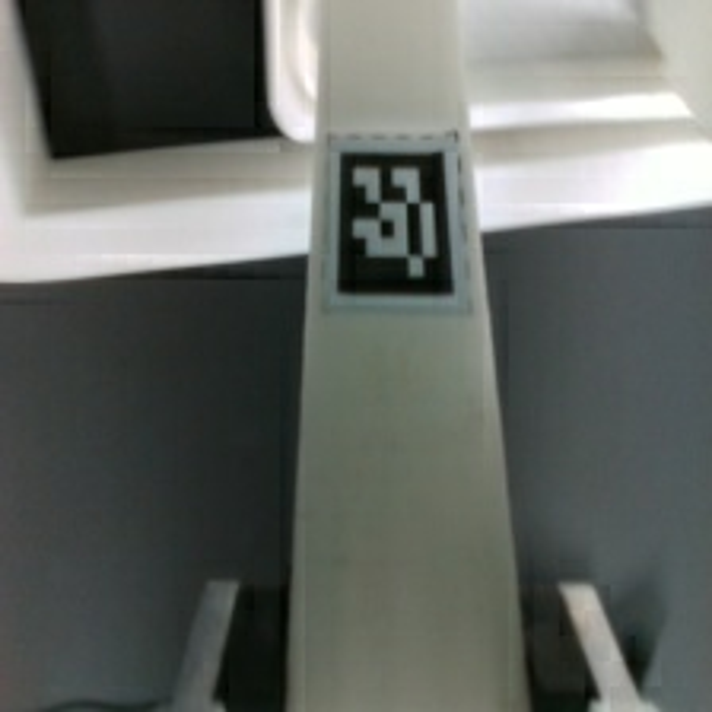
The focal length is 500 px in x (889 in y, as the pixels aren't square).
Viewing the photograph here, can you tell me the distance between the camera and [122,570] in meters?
0.364

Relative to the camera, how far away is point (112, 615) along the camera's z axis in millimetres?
382

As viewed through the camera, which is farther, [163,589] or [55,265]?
[163,589]

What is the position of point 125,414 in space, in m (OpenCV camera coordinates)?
(-0.145, 0.022, 0.310)

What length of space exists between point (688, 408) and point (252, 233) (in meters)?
0.305

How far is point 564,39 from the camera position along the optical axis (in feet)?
0.794

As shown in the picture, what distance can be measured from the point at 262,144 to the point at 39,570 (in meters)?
0.255

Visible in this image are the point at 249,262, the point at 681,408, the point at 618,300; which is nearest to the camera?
the point at 249,262

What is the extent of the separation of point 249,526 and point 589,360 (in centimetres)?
23.9

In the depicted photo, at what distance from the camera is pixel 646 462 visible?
14.44 inches

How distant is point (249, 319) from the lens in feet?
0.954

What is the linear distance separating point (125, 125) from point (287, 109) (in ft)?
0.289

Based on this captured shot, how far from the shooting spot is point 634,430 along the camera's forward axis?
1.161 feet

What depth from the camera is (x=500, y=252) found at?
0.288m

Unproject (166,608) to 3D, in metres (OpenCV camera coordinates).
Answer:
(-0.148, 0.111, 0.384)

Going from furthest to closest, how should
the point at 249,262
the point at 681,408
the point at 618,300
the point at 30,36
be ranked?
the point at 681,408 → the point at 618,300 → the point at 249,262 → the point at 30,36

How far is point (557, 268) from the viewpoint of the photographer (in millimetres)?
295

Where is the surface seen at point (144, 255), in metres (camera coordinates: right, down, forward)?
(-0.100, -0.025, 0.234)

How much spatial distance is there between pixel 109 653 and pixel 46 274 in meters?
0.234

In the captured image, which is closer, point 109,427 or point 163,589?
point 109,427

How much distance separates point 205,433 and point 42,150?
12.8 cm

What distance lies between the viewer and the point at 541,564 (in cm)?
40.4
